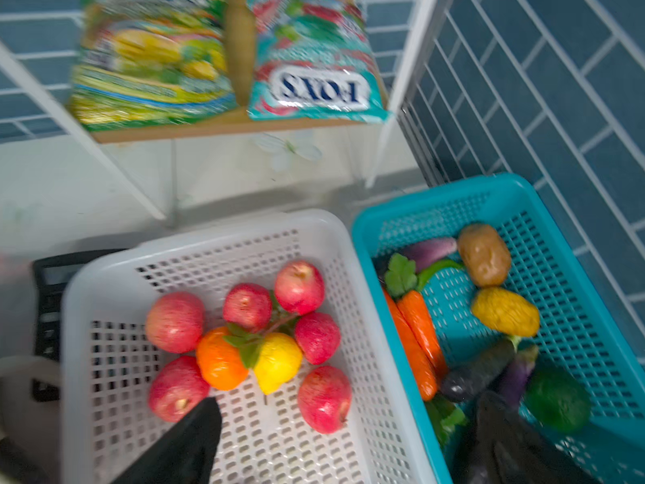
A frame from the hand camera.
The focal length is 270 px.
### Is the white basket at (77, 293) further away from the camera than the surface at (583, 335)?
no

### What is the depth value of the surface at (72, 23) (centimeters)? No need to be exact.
approximately 37 cm

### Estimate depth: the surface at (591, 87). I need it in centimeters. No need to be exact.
approximately 27 cm

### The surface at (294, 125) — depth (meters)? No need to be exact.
approximately 0.29 m

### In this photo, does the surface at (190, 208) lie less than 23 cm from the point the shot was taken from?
no

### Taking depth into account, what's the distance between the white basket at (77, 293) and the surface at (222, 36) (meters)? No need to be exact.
approximately 0.26 m

